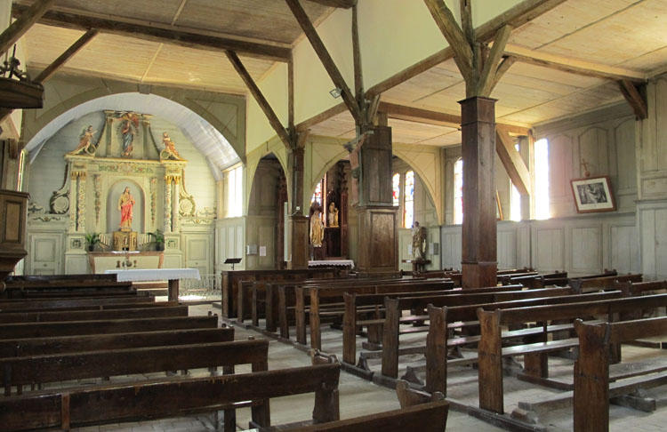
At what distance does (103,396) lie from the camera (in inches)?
80.0

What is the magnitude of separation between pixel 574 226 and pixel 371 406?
859 cm

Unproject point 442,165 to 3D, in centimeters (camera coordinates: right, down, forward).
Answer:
(316, -146, 1567)

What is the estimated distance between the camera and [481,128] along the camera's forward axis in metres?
6.91

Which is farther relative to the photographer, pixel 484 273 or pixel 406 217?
pixel 406 217

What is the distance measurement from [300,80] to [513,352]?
983 centimetres

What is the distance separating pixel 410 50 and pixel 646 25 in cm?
324

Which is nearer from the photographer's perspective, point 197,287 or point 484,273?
point 484,273

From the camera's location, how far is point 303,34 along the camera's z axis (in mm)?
12570

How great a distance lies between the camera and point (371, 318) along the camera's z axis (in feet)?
25.3

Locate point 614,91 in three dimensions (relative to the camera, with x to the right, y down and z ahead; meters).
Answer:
(5.17, -2.30, 9.97)

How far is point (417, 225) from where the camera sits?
52.6 feet

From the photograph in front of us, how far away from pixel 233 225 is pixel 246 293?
24.9ft

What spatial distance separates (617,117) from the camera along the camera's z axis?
1074cm

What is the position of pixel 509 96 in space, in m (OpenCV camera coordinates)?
(3.36, -2.29, 10.34)

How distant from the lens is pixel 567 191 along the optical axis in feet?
38.3

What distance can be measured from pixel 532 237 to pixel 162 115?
1262cm

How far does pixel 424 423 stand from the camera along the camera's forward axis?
1.81 meters

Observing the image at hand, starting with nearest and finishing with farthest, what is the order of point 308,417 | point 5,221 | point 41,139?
point 308,417, point 5,221, point 41,139

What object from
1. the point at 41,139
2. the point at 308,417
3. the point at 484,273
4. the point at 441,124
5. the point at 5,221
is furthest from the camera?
the point at 41,139

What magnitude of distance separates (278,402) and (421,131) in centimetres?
979

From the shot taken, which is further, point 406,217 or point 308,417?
point 406,217

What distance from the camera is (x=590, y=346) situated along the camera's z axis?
3273 mm
